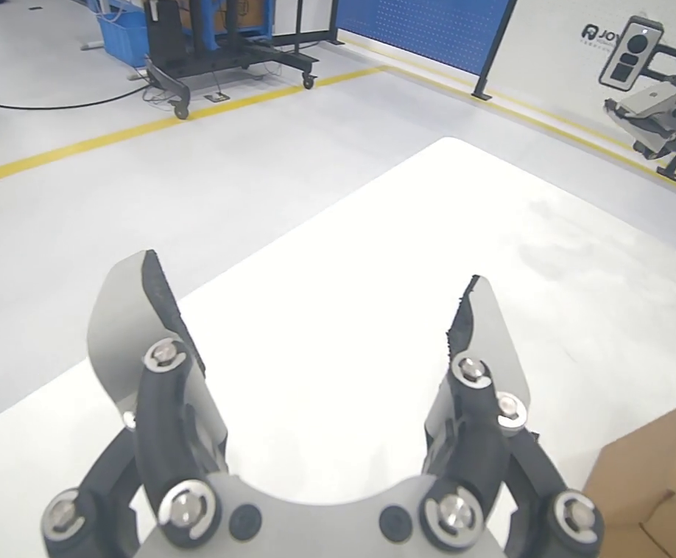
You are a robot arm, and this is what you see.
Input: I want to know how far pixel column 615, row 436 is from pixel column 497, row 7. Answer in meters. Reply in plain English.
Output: The direct distance between pixel column 615, row 436 and pixel column 497, row 7 works out to 3.16 m.
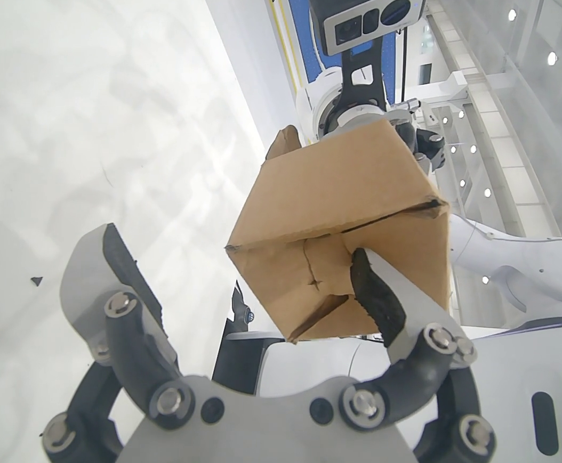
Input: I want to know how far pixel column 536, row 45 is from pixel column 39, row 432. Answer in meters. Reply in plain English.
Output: The direct distance between pixel column 536, row 45 and pixel column 39, row 432 works out to 6.79 m.
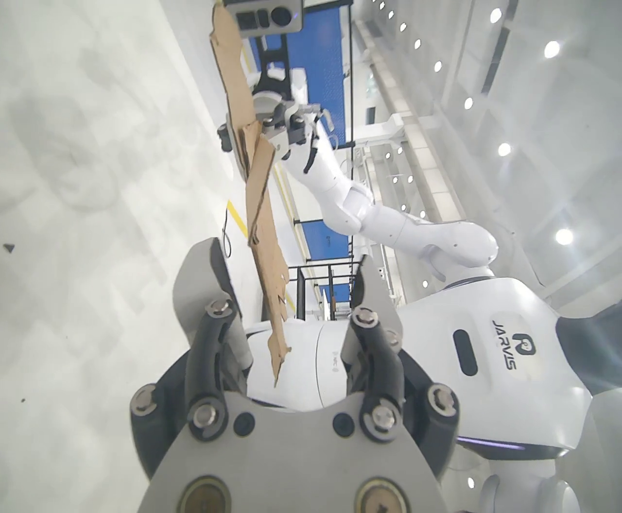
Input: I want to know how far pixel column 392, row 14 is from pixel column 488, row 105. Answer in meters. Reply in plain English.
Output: The direct distance between pixel column 392, row 14 and pixel column 488, row 105 works out to 4.05 m.
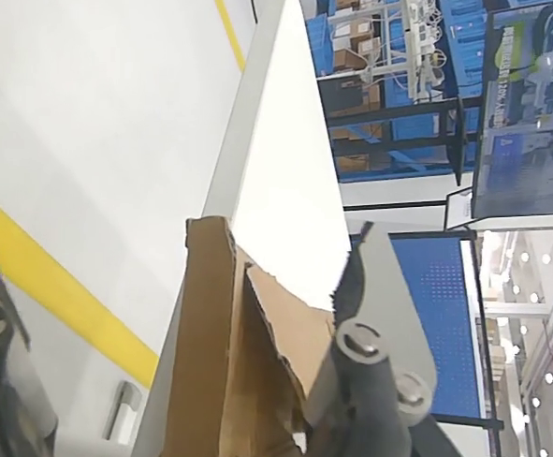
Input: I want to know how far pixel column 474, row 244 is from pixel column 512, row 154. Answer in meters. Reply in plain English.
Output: The direct distance between pixel column 474, row 244 and pixel column 512, row 154 works out to 1.58 m.
